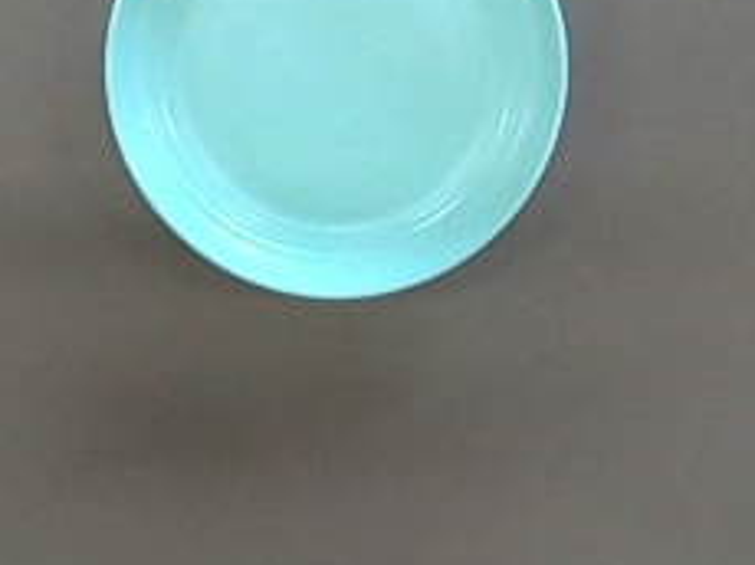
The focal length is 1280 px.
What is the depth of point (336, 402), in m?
0.60
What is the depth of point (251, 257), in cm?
57.1
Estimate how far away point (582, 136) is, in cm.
57.5
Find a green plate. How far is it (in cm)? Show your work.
Location: (333, 47)
Edges: (106, 67), (566, 67)
Apparent size = 566 - 106 = 460 px
Actual size ≈ 19.6 cm
Depth = focal length × actual size / apparent size = 1280 × 19.6 / 460 = 54.5 cm
